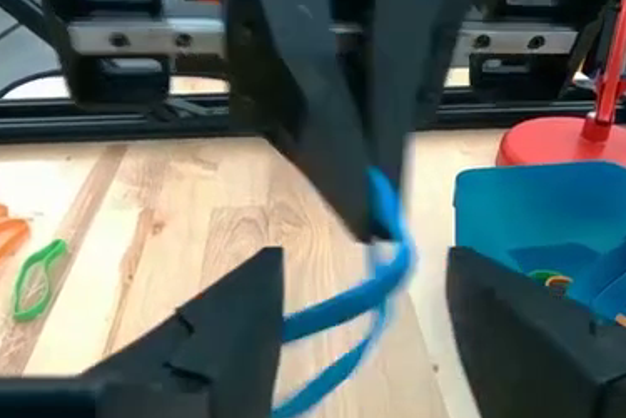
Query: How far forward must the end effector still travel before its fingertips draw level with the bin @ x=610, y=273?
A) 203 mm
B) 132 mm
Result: A
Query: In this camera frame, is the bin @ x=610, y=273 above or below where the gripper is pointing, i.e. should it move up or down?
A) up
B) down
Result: B
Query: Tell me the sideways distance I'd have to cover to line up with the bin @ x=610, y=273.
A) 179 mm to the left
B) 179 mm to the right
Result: B
